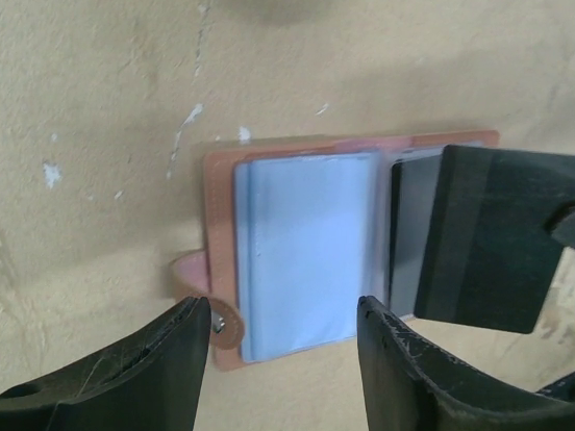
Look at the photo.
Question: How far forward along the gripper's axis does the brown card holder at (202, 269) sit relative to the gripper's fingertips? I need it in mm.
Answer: About 35mm, forward only.

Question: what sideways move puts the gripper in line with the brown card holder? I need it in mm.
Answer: That's 36mm to the left.

